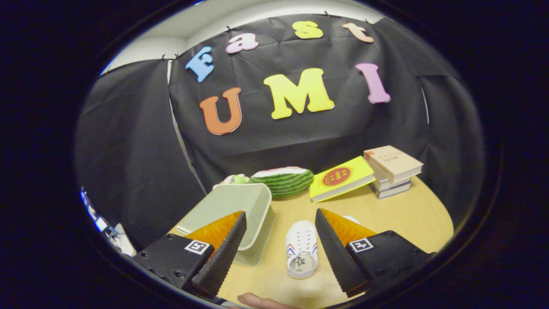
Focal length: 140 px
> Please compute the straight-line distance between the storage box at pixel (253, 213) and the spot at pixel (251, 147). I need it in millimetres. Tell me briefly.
I get 571mm.
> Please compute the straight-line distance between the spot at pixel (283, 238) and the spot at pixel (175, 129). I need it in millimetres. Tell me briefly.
I get 1162mm.
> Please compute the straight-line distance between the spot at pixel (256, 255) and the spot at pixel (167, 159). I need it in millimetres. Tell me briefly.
I get 969mm.
